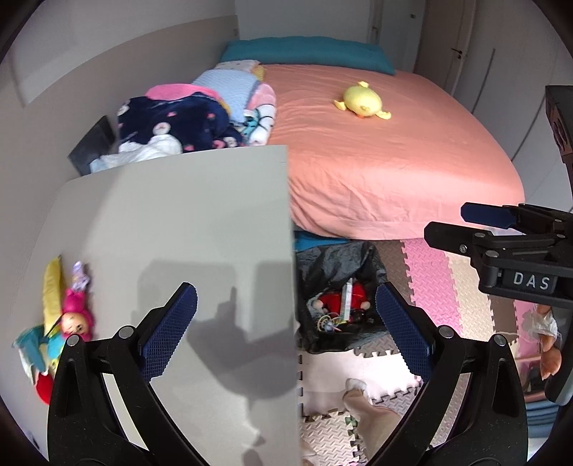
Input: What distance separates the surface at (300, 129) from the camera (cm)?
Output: About 78.2 cm from the camera.
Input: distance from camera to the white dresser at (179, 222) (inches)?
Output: 8.8 in, roughly.
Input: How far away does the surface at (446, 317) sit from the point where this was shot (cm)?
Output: It's roughly 80.0 cm from the lens.
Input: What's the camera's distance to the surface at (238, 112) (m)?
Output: That's 0.645 m.
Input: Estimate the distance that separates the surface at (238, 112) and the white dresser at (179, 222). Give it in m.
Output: About 0.567 m apart.
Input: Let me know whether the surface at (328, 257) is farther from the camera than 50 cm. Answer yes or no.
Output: yes
